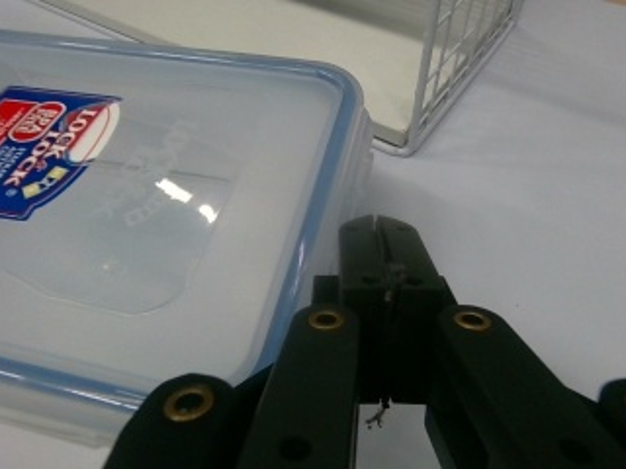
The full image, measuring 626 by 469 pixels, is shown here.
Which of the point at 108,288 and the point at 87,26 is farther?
the point at 87,26

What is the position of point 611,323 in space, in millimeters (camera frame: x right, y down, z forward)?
(114, 34, 157)

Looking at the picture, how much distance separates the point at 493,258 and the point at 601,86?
149 mm

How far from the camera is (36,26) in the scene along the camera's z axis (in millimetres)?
310

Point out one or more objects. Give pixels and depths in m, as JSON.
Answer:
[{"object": "container", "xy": [124, 213], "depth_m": 0.115}]

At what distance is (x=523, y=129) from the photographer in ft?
0.729

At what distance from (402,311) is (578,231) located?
15.0cm

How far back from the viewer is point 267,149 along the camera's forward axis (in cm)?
13.0

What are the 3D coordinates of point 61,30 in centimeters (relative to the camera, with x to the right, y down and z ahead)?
(-17.7, -14.5, 30.6)

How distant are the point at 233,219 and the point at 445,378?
7.2cm

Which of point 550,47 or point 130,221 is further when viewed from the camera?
point 550,47

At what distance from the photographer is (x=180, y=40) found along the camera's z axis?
0.268 m

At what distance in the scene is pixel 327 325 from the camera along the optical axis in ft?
0.219

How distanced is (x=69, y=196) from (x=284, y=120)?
63 millimetres

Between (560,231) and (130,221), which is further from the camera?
(560,231)

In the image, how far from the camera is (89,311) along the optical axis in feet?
0.342

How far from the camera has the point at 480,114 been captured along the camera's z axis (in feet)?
0.756

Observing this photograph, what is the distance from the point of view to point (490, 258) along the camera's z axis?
177 millimetres
